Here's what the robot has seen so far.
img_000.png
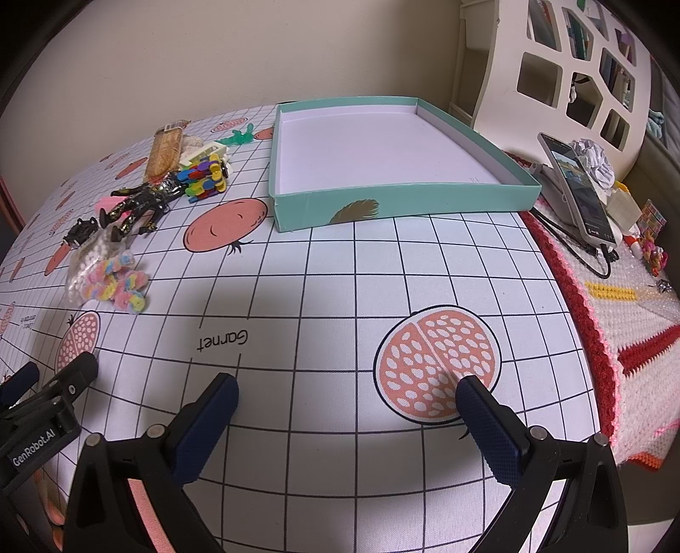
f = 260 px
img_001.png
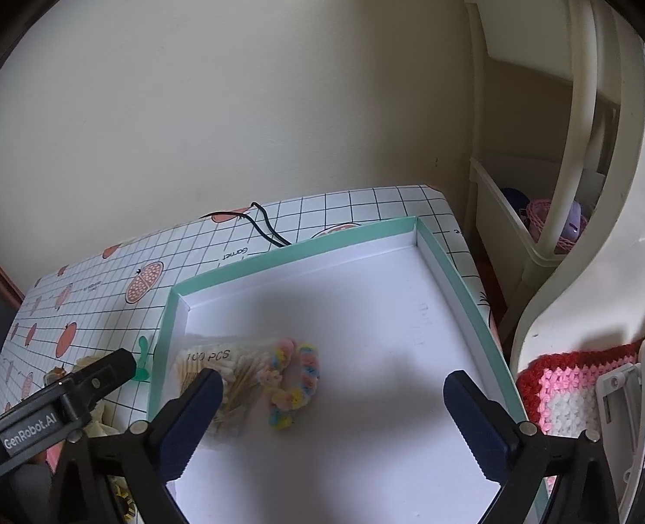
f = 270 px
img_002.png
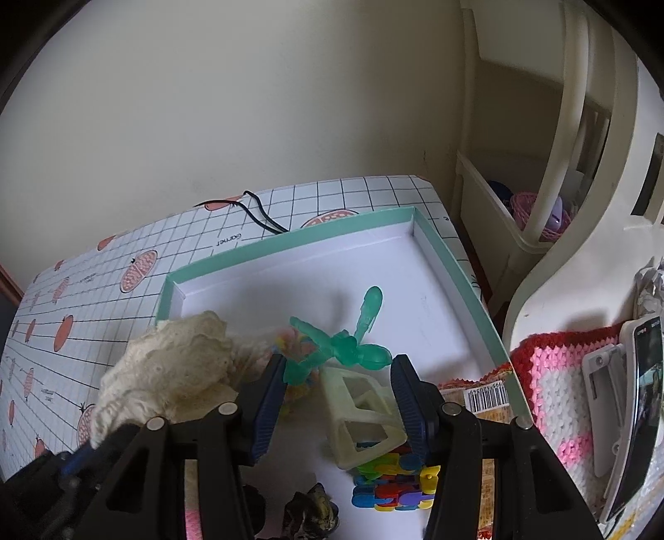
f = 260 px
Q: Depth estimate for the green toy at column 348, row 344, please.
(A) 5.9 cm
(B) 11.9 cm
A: (B)
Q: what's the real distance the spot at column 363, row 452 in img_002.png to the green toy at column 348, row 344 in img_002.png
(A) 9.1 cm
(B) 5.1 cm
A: (B)
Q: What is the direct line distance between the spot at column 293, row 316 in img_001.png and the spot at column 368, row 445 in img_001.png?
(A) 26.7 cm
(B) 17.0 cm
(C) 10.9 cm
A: (C)
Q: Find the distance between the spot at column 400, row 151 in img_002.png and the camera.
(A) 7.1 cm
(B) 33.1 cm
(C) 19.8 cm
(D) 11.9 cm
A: (B)
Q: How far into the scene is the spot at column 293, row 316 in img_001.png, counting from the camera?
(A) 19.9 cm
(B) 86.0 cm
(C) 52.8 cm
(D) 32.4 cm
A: (A)
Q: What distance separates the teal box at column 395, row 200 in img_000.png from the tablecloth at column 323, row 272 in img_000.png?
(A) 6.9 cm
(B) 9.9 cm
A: (A)
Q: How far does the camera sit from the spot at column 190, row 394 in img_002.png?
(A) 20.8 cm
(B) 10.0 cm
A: (B)
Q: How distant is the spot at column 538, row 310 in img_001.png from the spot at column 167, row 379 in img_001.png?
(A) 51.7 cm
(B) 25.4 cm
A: (B)
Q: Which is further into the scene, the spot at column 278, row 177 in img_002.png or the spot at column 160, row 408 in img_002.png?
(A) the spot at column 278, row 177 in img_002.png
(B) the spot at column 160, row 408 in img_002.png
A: (A)
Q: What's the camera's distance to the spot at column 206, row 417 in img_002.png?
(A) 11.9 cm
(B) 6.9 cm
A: (B)
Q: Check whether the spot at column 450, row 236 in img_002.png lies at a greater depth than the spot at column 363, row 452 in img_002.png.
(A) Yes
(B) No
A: (A)
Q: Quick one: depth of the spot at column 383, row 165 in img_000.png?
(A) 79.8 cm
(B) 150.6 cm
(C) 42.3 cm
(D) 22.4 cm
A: (D)
